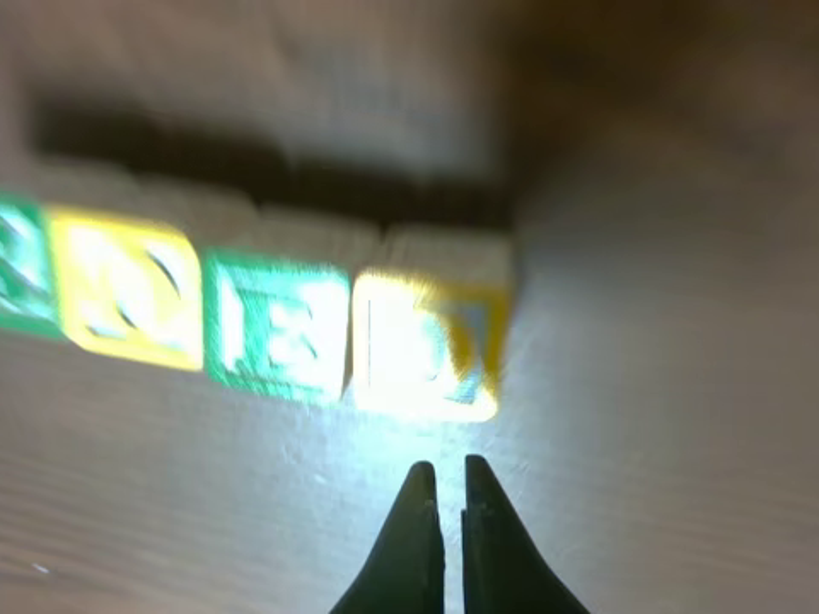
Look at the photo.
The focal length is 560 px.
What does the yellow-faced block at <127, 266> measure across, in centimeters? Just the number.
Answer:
2.9
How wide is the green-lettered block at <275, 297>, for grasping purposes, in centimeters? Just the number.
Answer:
2.9
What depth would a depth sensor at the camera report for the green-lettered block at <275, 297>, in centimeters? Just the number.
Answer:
10.6
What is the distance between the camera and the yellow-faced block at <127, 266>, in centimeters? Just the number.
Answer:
10.7
